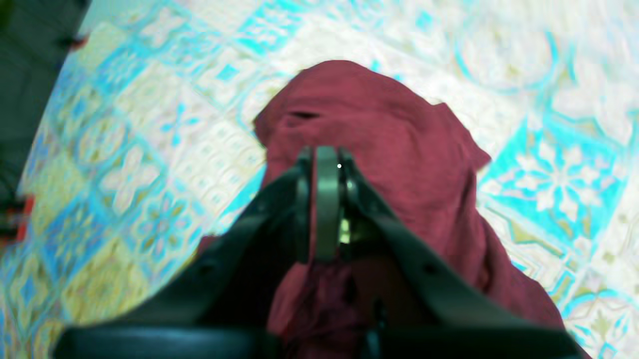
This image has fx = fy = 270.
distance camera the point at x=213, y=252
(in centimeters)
6.7cm

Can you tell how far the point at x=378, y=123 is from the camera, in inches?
8.4in

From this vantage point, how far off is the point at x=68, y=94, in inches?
16.6in

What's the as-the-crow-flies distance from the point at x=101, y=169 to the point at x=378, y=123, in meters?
0.356m

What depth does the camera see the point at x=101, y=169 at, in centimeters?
34.5cm

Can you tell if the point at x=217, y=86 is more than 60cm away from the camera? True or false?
false

